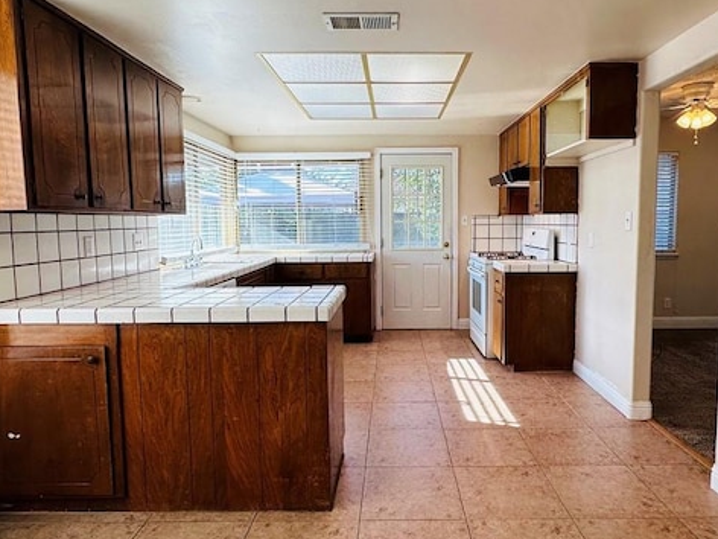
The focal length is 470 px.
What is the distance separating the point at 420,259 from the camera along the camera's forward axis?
5.19 m

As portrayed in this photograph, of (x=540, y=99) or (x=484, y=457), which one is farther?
(x=540, y=99)

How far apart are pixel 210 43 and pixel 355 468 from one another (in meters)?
2.29

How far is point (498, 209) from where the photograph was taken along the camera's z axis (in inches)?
196

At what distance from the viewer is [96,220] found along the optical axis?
286cm

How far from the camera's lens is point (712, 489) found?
2010mm

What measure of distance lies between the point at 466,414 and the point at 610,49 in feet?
7.55

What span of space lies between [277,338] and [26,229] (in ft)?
4.46

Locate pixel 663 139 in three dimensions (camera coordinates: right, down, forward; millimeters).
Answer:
(3228, -1377, 4640)

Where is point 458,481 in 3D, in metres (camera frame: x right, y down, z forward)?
(0.47, 0.99, 2.18)

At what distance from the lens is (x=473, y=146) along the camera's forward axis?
502 cm

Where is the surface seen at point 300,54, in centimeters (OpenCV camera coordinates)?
(-31, -119, 258)

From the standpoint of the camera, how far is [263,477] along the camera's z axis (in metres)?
2.03

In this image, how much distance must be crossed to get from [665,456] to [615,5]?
87.1 inches

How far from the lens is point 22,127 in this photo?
1.93m

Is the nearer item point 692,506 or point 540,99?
point 692,506

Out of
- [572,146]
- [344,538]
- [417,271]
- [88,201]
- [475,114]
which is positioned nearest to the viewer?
[344,538]

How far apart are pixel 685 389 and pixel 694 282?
6.98 feet

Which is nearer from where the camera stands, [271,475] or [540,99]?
[271,475]

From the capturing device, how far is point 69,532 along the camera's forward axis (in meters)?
2.01

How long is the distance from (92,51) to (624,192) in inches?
120

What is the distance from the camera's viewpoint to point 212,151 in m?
4.62

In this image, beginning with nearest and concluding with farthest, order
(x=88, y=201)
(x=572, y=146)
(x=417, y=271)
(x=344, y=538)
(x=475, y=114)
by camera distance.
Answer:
(x=344, y=538)
(x=88, y=201)
(x=572, y=146)
(x=475, y=114)
(x=417, y=271)
